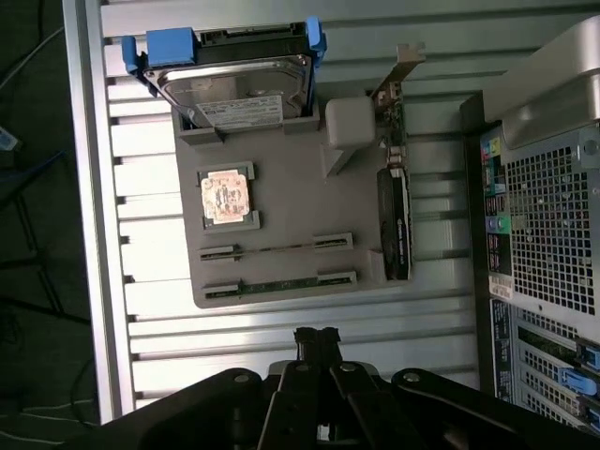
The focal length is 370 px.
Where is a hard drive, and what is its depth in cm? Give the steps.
Location: (232, 80)
Endpoints: (145, 84), (314, 71)
Apparent size = √((314 - 145)² + (84 - 71)²) = 169 px
True size ≈ 10.6 cm
Distance from the camera = focal length · true size / apparent size = 370 · 10.6 / 169 = 23.2 cm
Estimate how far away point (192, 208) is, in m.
0.357
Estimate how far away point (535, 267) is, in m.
0.282
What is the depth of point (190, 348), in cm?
37.1
